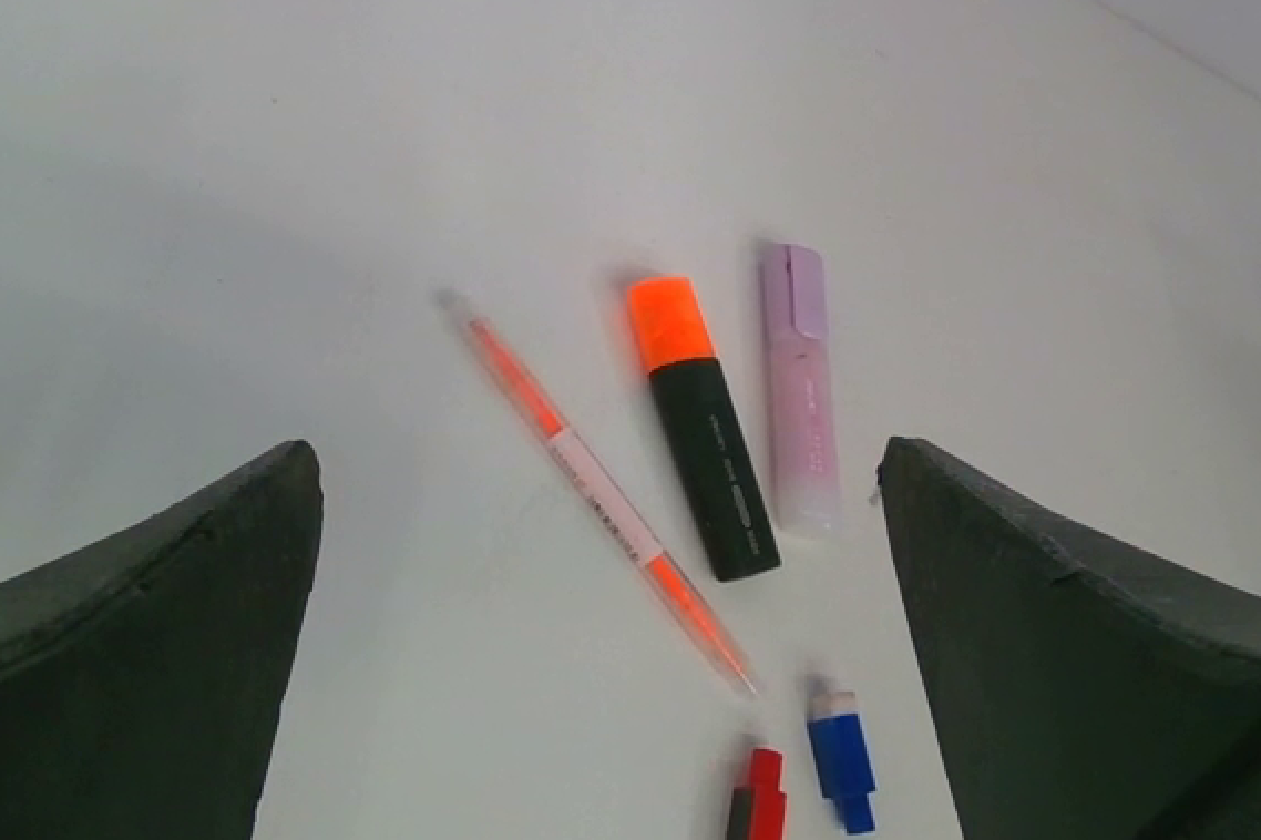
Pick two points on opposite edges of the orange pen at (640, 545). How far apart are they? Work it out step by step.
Real size ≈ 15.9 cm
Opposite edges: (450, 297), (754, 693)
Size in the image = √((754 - 450)² + (693 - 297)²) = 499 px
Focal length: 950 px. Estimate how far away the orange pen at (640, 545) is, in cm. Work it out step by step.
Depth = focal length · real size / size in the image = 950 · 15.9 / 499 = 30.3 cm
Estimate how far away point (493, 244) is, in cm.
33.1
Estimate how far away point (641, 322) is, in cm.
33.1
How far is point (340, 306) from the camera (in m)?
0.29
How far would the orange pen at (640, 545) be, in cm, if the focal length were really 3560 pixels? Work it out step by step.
Depth = focal length · real size / size in the image = 3560 · 15.9 / 499 = 113.4 cm
